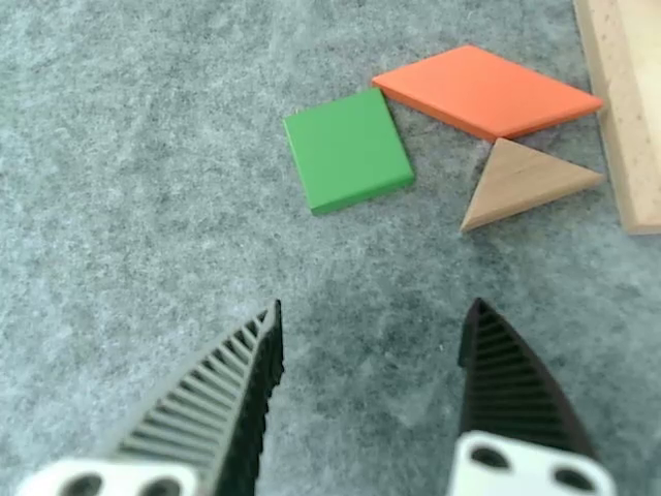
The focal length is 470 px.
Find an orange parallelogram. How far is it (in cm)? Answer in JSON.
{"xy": [484, 89], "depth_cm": 14.7}
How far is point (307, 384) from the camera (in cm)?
13.5
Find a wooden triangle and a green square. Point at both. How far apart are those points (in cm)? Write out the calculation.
Wooden triangle: at (527, 180), depth ≈ 13.7 cm
Green square: at (348, 147), depth ≈ 14.4 cm
Difference across the image ≈ 5.3 cm
Depth difference = 14.4 - 13.7 = 0.7 cm
Straight-line distance = sqrt(difference across the image^2 + depth difference^2) = sqrt(5.3^2 + 0.7^2) = 5.3 cm
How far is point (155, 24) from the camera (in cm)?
16.6
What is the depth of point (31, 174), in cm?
15.6
